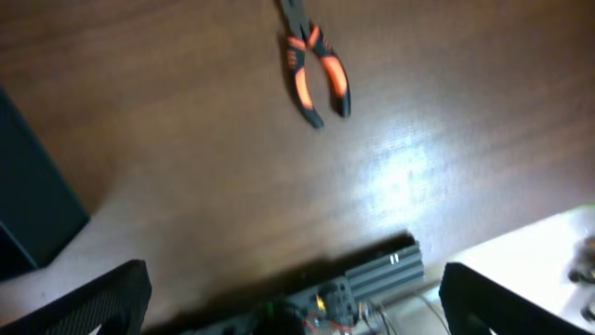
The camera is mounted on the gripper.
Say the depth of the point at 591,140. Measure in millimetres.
Approximately 393 mm.

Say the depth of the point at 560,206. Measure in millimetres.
Approximately 423 mm.

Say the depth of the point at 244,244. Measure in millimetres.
Approximately 357 mm.

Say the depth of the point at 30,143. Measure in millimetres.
Approximately 276 mm.

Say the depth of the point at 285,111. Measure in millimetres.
Approximately 311 mm.

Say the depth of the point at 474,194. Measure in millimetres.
Approximately 390 mm.

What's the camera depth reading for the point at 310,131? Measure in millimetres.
323 mm, roughly.

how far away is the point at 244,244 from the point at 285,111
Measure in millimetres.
164 mm or so.

